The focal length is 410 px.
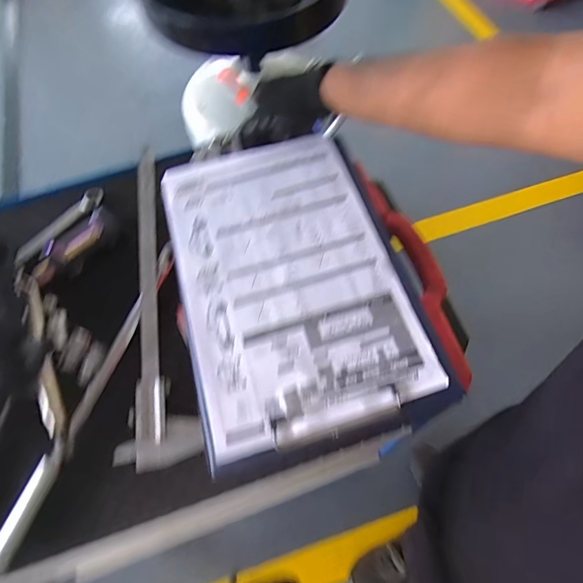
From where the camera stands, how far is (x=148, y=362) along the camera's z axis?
1.485 ft

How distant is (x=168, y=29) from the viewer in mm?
726

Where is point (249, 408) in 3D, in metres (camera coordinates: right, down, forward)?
(-0.037, 0.105, 0.369)

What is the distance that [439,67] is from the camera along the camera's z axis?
383mm

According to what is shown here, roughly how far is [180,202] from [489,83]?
13.45 inches

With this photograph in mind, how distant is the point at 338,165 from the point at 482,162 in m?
0.166

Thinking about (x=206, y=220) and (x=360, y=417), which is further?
(x=206, y=220)

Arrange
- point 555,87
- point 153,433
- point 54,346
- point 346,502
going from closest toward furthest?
point 555,87 → point 153,433 → point 54,346 → point 346,502

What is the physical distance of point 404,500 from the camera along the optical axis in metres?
1.212

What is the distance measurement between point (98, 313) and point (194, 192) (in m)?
0.182

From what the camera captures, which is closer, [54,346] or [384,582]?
[54,346]

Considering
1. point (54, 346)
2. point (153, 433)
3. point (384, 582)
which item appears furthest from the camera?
point (384, 582)

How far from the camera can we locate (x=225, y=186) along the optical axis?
0.501 meters

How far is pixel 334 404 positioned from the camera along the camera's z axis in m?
0.360

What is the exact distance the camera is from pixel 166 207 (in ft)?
1.624

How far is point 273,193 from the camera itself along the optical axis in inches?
19.12

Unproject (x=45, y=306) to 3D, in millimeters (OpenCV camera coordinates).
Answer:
(-295, 18, 491)

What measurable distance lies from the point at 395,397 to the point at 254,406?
125 millimetres

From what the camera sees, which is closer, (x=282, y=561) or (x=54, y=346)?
(x=54, y=346)

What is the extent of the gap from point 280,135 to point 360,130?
0.345ft

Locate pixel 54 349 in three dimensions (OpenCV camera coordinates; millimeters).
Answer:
(-267, 66, 464)

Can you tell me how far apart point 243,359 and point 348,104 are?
0.305 metres

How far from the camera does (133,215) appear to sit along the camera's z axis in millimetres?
528
